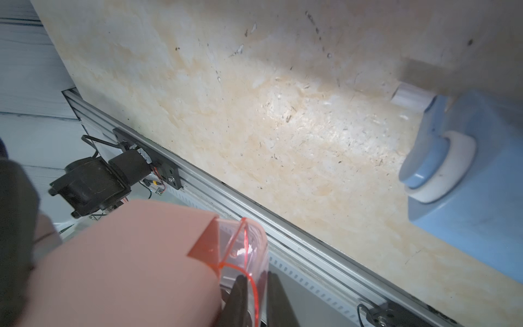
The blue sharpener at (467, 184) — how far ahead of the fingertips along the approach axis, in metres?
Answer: 0.006 m
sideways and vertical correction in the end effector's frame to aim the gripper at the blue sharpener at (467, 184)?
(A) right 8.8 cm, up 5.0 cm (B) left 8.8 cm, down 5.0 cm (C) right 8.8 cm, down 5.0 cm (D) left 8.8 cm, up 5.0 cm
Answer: (A) right 8.8 cm, up 5.0 cm
